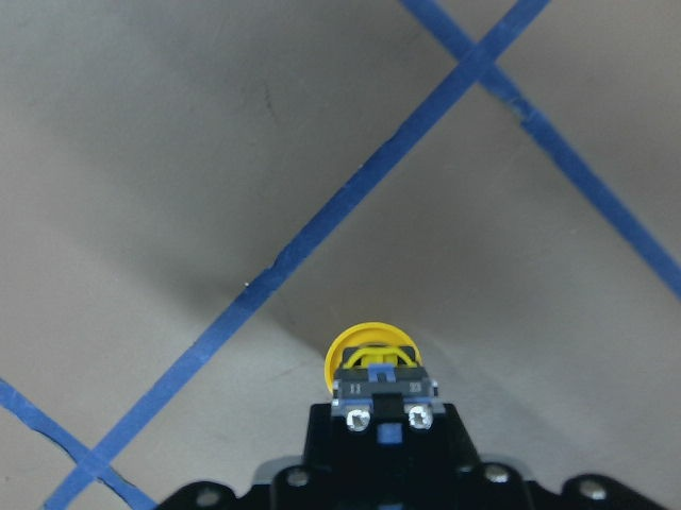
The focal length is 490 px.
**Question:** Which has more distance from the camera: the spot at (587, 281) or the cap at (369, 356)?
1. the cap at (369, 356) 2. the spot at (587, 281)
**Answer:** 2

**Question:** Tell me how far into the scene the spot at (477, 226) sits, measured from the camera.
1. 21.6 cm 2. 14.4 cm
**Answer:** 1

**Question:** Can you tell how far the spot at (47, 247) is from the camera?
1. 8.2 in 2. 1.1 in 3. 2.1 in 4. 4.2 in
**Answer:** 1

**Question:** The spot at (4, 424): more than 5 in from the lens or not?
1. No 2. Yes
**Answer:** 2

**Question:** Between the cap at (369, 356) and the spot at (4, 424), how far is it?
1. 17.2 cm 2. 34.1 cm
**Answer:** 1

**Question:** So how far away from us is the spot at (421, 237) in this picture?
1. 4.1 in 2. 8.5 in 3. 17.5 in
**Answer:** 2

